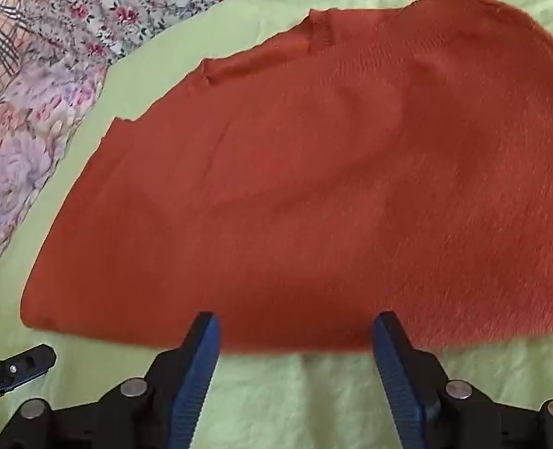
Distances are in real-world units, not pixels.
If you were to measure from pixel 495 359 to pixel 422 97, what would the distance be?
16.7 cm

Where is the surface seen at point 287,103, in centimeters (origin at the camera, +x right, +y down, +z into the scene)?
(0.8, -9.7, 28.0)

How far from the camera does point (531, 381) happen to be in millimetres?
92

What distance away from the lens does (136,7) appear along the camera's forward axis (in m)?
0.507

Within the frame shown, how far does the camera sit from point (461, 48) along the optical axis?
20.5 centimetres

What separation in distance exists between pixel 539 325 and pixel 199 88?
37.5cm

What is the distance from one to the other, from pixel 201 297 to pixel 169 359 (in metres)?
0.115

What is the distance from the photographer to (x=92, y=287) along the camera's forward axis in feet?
0.866

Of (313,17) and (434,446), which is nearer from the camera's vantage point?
(434,446)

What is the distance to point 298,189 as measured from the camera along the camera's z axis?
0.219 meters

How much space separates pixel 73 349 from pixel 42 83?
605mm

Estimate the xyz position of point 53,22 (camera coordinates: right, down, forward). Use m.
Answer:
(-0.461, -0.413, 0.551)

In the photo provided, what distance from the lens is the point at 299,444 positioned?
0.454ft

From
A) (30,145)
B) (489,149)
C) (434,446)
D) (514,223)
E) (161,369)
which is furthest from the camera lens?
(30,145)

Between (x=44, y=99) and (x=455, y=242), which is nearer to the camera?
(x=455, y=242)

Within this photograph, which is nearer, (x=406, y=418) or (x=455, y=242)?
(x=406, y=418)

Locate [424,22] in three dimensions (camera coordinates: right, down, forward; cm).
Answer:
(11.7, -16.4, 24.2)

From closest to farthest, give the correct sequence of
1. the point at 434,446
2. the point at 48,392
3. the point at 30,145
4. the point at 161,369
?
the point at 434,446 < the point at 161,369 < the point at 48,392 < the point at 30,145

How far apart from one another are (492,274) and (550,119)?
0.273 feet

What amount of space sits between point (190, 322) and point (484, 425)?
17.1cm

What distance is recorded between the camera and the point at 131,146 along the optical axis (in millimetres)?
361

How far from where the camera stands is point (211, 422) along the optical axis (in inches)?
6.56

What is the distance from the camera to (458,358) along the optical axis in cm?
11.6
